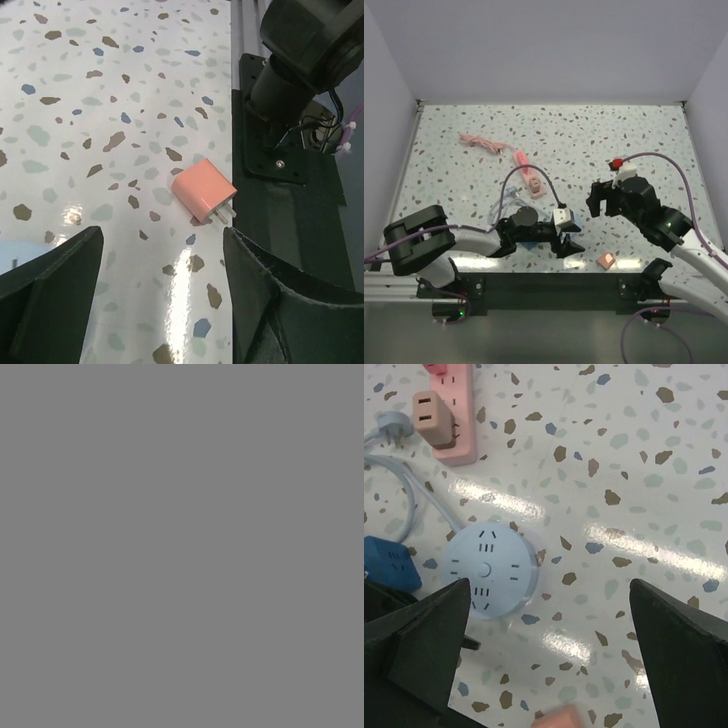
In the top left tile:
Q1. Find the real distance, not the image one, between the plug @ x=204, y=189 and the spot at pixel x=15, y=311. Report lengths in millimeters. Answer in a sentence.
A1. The actual distance between the plug @ x=204, y=189 and the spot at pixel x=15, y=311 is close to 201 millimeters.

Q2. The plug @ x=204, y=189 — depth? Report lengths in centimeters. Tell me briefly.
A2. The camera is separated from the plug @ x=204, y=189 by 25.8 centimeters.

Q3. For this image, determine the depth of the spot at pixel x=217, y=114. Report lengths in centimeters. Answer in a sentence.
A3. In camera coordinates, the spot at pixel x=217, y=114 has a depth of 34.7 centimeters.

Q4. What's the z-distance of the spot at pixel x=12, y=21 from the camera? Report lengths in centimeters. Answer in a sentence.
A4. The camera is separated from the spot at pixel x=12, y=21 by 35.2 centimeters.

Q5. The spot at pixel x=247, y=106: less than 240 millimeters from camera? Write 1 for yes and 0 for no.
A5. 0

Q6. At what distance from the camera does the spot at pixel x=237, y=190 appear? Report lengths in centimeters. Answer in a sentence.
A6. Measured from the camera, the spot at pixel x=237, y=190 is 29.4 centimeters away.

